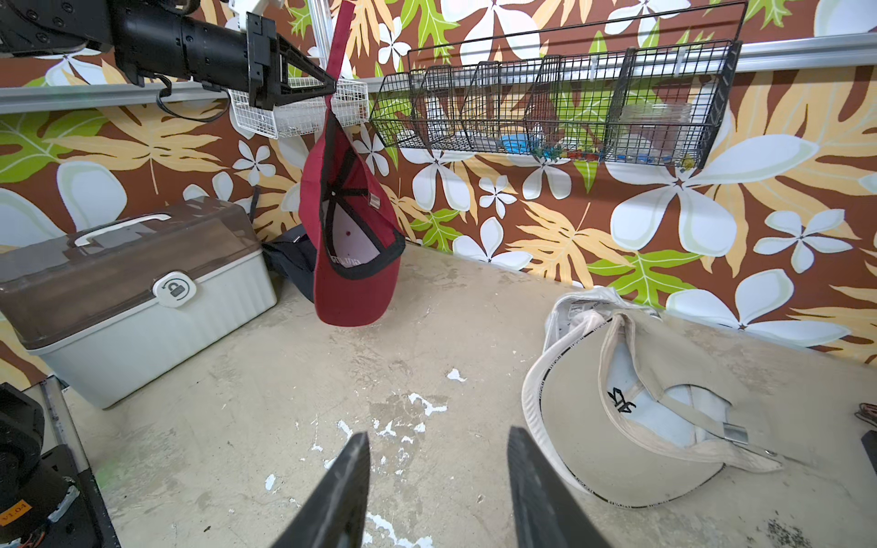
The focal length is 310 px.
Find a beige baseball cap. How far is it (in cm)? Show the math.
Location: (650, 415)
Edges: (542, 434), (737, 378)
Span in the image = sqrt((737 - 542)^2 + (434 - 378)^2) = 203 px
Physical span: about 23.9 cm
Depth = focal length * physical span / span in the image = 310 * 23.9 / 203 = 36.5 cm
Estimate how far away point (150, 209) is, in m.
0.61
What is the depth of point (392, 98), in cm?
76.1
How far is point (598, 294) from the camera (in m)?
0.51
